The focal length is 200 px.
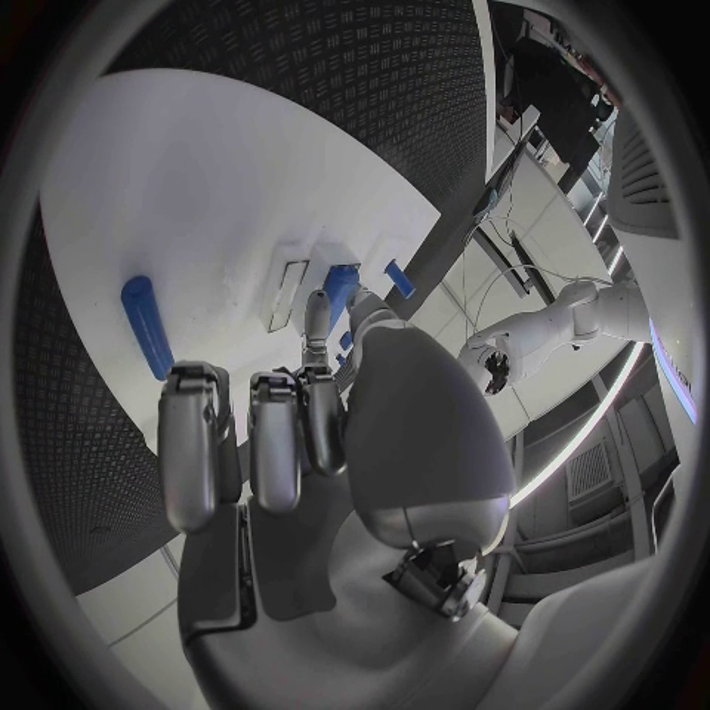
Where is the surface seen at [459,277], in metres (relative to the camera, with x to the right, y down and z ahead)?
(0.757, -0.419, 1.223)

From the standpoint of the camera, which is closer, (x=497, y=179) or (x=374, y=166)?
(x=374, y=166)

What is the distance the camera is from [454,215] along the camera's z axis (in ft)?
1.16

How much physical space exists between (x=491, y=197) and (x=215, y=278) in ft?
2.19

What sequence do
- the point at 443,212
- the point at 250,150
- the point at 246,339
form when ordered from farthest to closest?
the point at 443,212
the point at 246,339
the point at 250,150

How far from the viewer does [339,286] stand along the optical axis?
0.14 metres

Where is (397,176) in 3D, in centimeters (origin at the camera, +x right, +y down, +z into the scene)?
(4.0, -12.0, 14.1)

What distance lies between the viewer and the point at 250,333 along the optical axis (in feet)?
0.48

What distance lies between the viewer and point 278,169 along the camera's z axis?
0.251ft

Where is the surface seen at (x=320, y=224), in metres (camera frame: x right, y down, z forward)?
(-0.020, -0.070, 0.124)

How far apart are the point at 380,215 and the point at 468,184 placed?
0.27 m

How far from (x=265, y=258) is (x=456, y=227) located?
506 millimetres

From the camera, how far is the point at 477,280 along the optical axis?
1156 mm

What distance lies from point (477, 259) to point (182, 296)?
1.48 meters

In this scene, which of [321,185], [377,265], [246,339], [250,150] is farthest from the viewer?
[377,265]

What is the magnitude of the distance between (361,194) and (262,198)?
0.257ft

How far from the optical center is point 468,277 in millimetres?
1183

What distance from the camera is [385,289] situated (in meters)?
0.33

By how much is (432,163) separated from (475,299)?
1299mm

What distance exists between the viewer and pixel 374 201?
146mm

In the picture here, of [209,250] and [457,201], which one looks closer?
[209,250]

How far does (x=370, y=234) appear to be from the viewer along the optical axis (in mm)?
176

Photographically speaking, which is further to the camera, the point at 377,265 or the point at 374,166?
the point at 377,265
